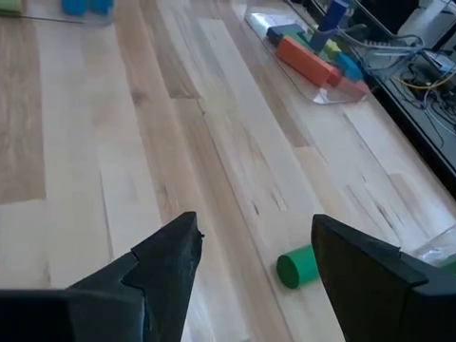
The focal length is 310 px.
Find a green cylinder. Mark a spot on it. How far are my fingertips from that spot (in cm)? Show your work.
Where the fingertips would meet: pixel (259, 225), depth ≈ 10.9 cm
Green cylinder: pixel (296, 264), depth ≈ 25.3 cm
Ahead = object depth - fingertip depth = 25.3 - 10.9 = 14.4 cm
Right of the fingertips ≈ 4.5 cm
Down from the fingertips ≈ 5.7 cm
Straight-line distance = sqrt(ahead^2 + right^2 + down^2) = sqrt(14.4^2 + 4.5^2 + 5.7^2) = 16.1 cm
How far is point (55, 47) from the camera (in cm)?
34.6
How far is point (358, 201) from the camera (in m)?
0.36
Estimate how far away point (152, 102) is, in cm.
34.7
